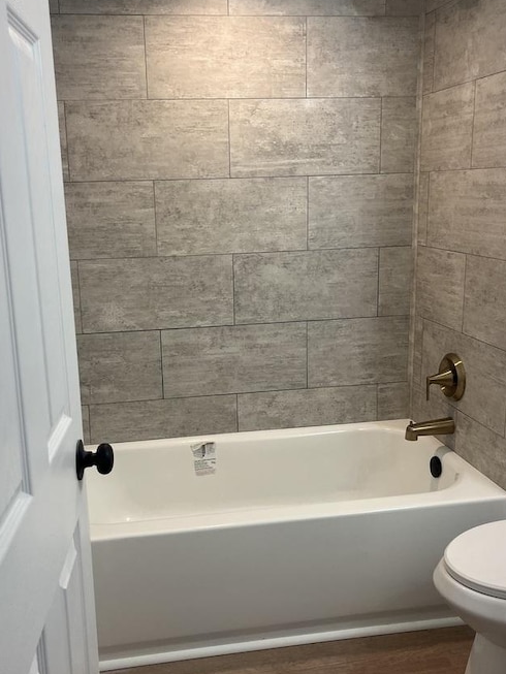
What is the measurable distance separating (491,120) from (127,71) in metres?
1.38

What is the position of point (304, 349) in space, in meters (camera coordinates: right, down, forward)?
(0.23, 0.05, 2.95)

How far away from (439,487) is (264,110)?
5.56 feet

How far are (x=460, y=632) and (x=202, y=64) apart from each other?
236cm

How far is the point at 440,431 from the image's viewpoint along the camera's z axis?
2701mm

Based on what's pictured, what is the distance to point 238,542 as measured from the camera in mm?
2206

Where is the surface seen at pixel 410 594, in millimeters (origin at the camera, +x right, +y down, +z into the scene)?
(556, 911, 2371)

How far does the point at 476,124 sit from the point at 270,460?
1.62 meters

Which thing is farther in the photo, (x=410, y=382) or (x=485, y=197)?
(x=410, y=382)

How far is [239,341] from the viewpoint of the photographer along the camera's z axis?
2884mm

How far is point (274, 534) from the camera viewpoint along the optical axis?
2223 millimetres

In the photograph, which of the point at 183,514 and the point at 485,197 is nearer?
the point at 485,197

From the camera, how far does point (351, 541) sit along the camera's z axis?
90.3 inches

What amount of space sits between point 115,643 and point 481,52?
94.7 inches

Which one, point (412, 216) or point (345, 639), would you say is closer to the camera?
point (345, 639)

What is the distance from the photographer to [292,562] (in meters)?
2.26

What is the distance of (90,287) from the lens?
272 cm

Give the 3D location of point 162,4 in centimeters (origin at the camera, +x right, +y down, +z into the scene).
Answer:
(-35, -130, 253)

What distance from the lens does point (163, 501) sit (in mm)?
2896

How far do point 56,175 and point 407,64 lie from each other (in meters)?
2.05

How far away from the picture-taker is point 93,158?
261 cm
